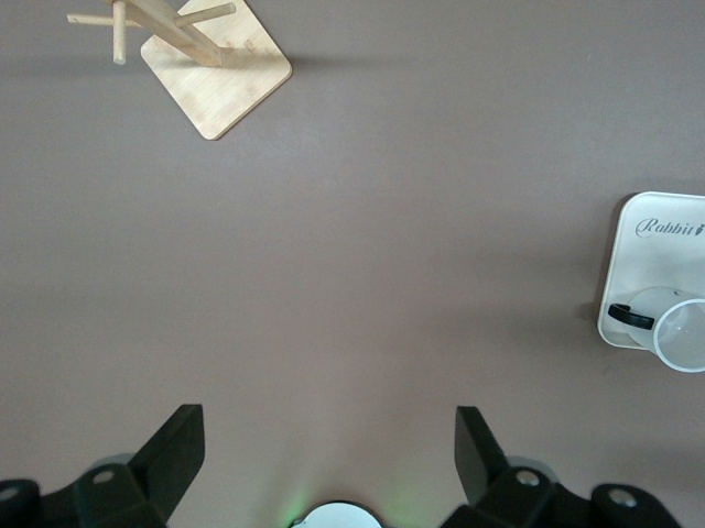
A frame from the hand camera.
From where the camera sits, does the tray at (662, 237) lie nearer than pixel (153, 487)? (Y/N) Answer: N
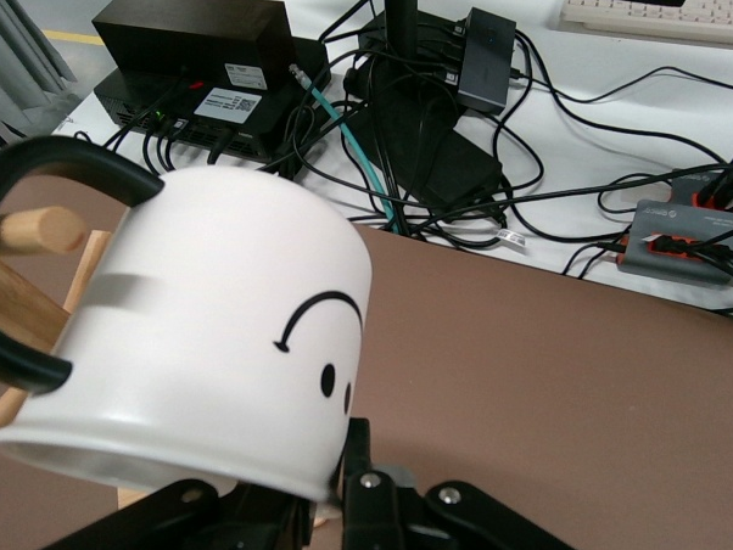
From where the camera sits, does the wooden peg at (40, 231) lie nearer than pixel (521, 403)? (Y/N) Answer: Y
